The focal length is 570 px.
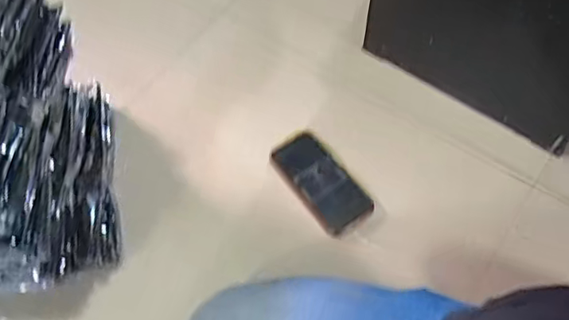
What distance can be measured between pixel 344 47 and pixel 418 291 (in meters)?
0.56

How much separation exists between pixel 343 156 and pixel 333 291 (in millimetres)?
349

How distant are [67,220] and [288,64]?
0.46 meters

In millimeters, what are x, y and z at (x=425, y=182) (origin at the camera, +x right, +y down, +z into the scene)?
(212, 34, 861)

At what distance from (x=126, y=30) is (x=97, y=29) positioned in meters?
0.05

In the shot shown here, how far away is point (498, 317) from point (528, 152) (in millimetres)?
484

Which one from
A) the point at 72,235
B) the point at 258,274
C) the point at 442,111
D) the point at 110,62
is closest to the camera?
the point at 72,235

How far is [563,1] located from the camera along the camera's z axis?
30.48 inches

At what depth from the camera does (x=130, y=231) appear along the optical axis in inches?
34.58

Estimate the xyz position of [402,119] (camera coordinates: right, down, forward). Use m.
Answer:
(0.190, -0.065, 0.923)

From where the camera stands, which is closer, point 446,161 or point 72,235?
point 72,235

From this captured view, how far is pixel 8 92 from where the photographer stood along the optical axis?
609 mm

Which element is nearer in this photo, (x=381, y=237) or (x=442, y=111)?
(x=381, y=237)

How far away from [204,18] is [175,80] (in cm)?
12.1

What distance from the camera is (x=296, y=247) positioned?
0.81 m

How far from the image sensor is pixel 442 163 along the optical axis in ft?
2.89

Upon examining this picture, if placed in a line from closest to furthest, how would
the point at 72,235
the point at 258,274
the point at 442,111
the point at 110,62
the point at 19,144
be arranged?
the point at 19,144, the point at 72,235, the point at 258,274, the point at 442,111, the point at 110,62

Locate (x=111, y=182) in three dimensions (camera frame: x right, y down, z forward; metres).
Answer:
(-0.266, 0.035, 0.872)

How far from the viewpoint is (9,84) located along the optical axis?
616 millimetres

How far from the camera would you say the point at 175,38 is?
1.03 metres

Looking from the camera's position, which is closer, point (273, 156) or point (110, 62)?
point (273, 156)

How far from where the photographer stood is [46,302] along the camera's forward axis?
777 mm

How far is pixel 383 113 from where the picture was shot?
0.93 metres
